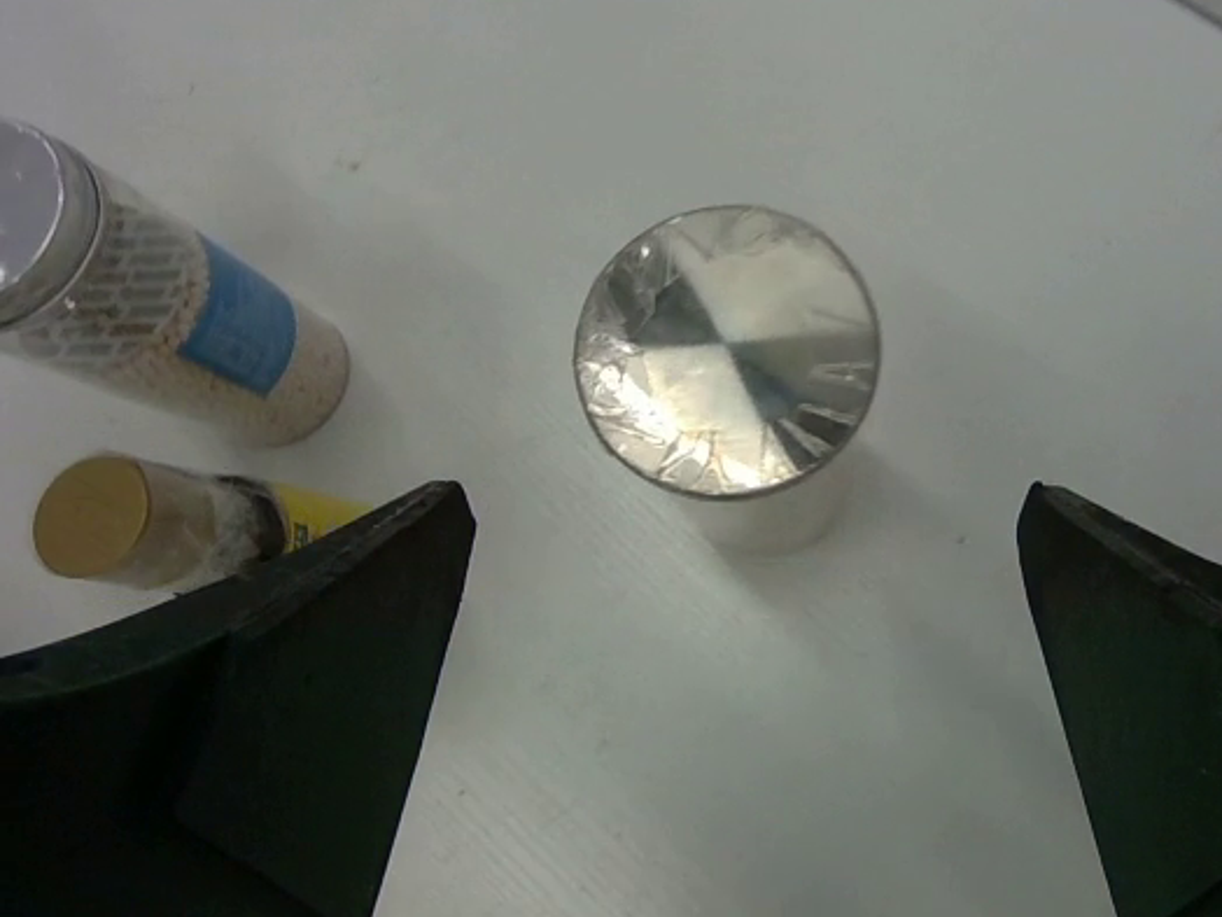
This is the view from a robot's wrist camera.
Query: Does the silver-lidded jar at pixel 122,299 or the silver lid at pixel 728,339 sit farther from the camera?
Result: The silver-lidded jar
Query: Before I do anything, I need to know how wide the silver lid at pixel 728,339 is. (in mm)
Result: Approximately 67 mm
